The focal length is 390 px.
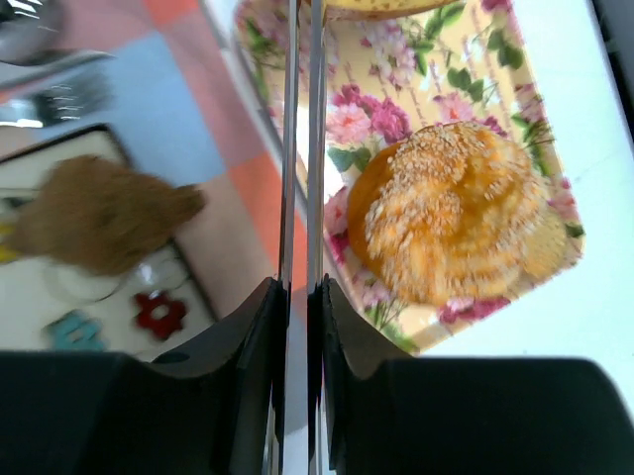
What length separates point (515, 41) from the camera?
30.9 cm

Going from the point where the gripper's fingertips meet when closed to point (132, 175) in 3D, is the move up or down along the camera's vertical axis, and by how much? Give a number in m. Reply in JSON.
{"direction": "up", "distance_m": 0.056}

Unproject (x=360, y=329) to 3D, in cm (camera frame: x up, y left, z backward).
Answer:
(-2.1, -1.0, -9.5)

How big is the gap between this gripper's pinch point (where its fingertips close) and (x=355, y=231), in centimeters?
14.2

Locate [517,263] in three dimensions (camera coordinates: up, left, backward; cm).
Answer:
(-1.3, -12.5, -24.0)

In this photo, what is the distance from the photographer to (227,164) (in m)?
0.278

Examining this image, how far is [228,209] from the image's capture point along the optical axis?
0.281 m

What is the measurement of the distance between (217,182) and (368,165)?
4.47 inches

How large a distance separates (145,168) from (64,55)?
3.37 inches

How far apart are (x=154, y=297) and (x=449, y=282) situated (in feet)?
0.647

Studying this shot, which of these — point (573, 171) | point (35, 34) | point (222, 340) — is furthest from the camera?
point (573, 171)

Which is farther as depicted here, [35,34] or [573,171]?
[573,171]

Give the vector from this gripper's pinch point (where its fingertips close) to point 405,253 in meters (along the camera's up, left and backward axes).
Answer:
(0.010, -0.059, -0.084)

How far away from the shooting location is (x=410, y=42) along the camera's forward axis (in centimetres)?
30.0

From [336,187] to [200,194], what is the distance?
10.7 cm

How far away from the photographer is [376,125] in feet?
0.985

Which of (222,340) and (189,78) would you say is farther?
(189,78)

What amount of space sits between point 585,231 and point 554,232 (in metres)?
0.087

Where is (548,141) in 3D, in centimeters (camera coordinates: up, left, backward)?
(8.7, -19.5, -32.4)

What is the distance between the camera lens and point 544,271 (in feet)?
0.997

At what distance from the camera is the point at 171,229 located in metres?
0.235

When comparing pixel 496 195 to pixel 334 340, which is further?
pixel 496 195

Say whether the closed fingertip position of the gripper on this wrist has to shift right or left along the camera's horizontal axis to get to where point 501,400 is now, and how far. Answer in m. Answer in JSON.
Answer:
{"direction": "right", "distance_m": 0.022}

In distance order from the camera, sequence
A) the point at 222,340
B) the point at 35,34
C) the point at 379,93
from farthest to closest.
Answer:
the point at 379,93 → the point at 35,34 → the point at 222,340

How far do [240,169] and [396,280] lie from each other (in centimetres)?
13.6

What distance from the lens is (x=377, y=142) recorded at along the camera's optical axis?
0.302 metres

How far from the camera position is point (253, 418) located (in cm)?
7.6
